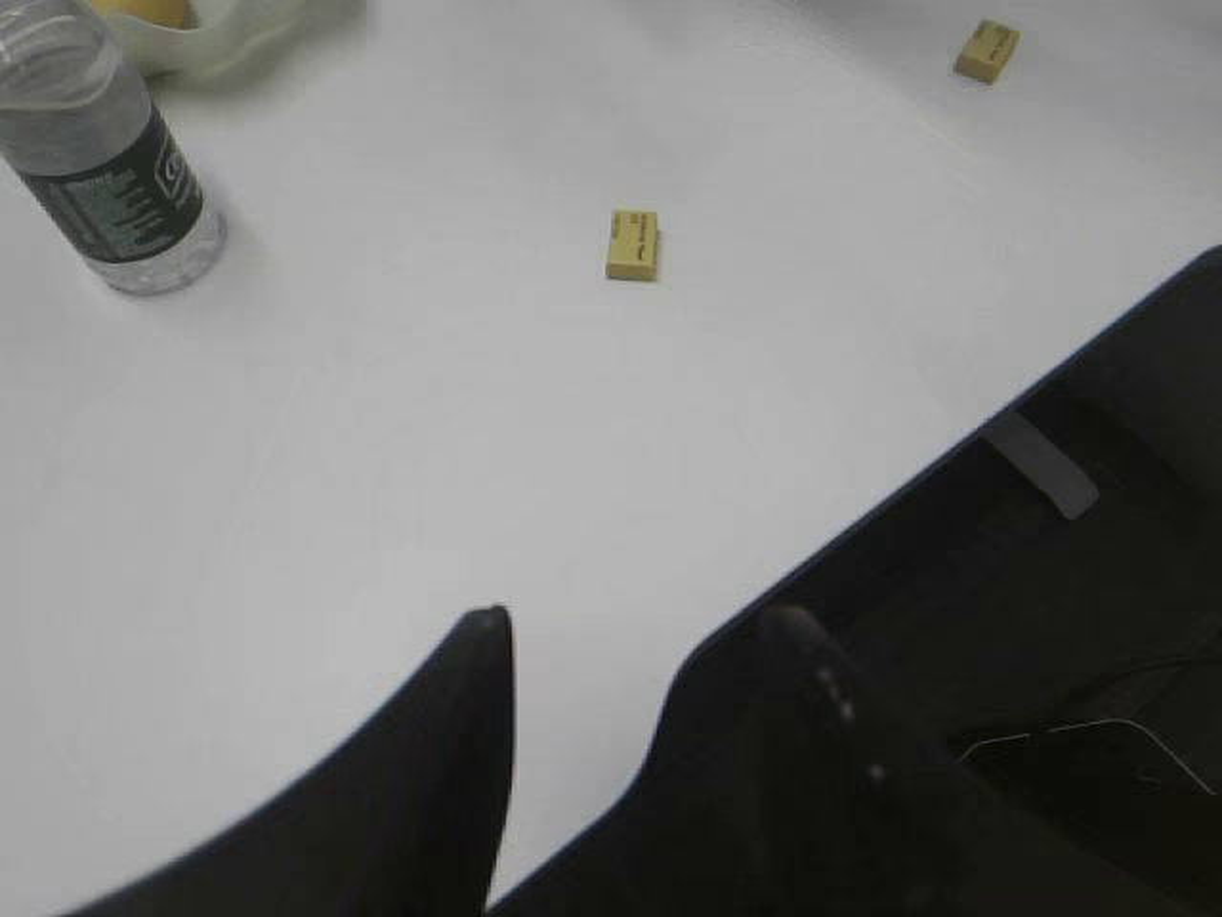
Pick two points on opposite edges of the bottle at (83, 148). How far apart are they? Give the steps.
True span ≈ 5.6 cm
Endpoints: (28, 186), (152, 103)
Span in pixels = √((152 - 28)² + (186 - 103)²) = 149 px
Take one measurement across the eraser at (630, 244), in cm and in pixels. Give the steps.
True span ≈ 2.1 cm
Endpoints: (612, 243), (658, 248)
Span in pixels = √((658 - 612)² + (248 - 243)²) = 46 px
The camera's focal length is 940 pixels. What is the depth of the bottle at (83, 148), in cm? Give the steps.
Depth = focal length · true span / span in pixels = 940 · 5.6 / 149 = 35.3 cm
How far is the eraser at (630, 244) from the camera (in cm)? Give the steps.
Depth = focal length · true span / span in pixels = 940 · 2.1 / 46 = 42.9 cm
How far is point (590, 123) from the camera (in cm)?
47.3
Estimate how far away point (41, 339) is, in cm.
41.2
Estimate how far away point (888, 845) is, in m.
0.070
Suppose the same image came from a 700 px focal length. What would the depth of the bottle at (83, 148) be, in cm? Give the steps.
Depth = focal length · true span / span in pixels = 700 · 5.6 / 149 = 26.3 cm
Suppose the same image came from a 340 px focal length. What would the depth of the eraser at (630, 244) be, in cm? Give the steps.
Depth = focal length · true span / span in pixels = 340 · 2.1 / 46 = 15.5 cm
